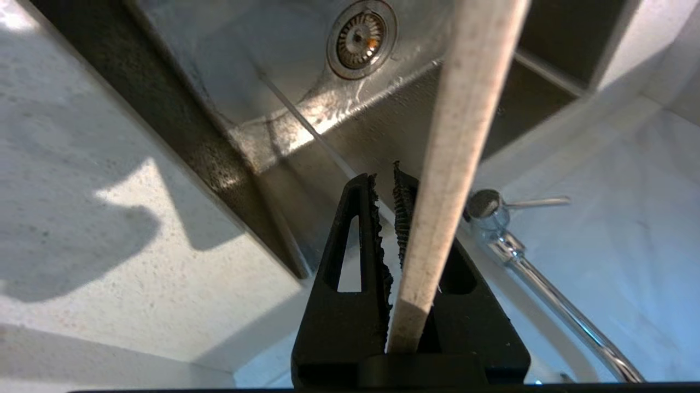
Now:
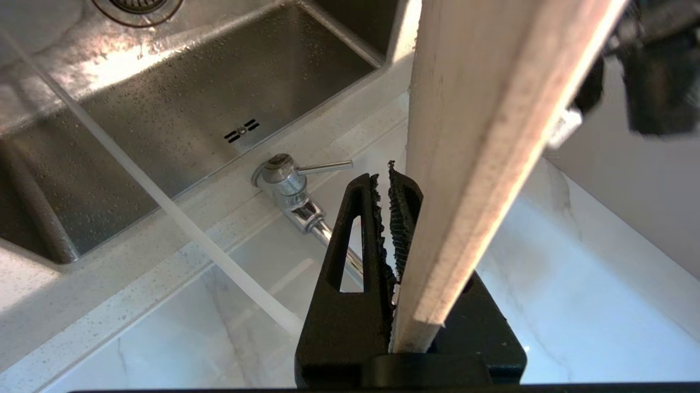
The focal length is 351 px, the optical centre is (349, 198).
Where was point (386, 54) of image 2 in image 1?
[590, 82]
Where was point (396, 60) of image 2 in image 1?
[602, 87]
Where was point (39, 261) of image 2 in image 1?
[291, 275]
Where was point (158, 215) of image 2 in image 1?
hidden
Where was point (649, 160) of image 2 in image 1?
out of view
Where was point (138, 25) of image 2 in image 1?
[355, 78]
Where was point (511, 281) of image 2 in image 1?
out of view
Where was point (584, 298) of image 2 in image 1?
out of view
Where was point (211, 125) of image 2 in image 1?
[413, 162]
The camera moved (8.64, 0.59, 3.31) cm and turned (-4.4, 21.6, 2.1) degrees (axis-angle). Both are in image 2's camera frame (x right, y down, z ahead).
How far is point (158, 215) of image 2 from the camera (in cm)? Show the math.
Match in image 1: hidden, so can't triangulate
Estimated depth ~ 43.1 cm
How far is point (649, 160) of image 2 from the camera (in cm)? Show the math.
Match in image 1: out of view, so can't triangulate
Estimated depth ~ 55.4 cm
